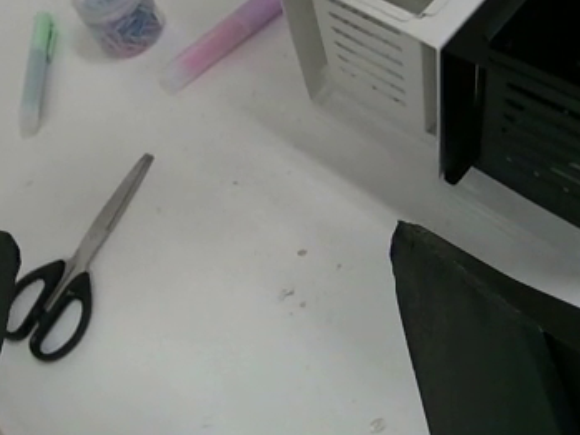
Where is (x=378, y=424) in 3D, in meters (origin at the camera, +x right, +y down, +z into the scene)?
(0.045, 0.108, 0.362)

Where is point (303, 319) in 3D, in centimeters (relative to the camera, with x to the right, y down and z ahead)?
(0.7, 5.9, 39.4)

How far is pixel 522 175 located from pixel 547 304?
0.29 meters

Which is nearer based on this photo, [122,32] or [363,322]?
[363,322]

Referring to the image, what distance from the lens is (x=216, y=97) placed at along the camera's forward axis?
1.571ft

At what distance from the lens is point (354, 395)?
14.58 inches

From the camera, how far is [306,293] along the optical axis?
1.315 ft

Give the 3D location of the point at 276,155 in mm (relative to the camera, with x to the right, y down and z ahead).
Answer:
(-10, -43, 447)

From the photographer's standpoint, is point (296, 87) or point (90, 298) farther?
point (296, 87)

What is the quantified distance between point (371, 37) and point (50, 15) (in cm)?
34.7

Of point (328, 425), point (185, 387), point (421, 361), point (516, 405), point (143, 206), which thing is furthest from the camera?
point (143, 206)

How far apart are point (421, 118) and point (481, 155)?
4.0 centimetres

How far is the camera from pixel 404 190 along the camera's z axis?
0.42 meters

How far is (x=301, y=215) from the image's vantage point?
16.68 inches

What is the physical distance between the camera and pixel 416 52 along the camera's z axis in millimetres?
323

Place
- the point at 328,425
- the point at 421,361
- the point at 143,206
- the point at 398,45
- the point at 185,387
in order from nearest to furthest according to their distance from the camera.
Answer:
the point at 421,361, the point at 398,45, the point at 328,425, the point at 185,387, the point at 143,206

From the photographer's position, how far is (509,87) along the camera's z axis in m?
0.30

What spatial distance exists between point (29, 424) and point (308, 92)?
0.913 feet

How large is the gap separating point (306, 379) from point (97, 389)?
12.9 cm

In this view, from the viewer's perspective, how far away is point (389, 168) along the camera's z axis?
0.43 metres

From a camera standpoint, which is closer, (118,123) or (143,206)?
(143,206)

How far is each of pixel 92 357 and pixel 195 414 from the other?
3.07 inches

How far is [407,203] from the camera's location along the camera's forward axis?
1.355ft
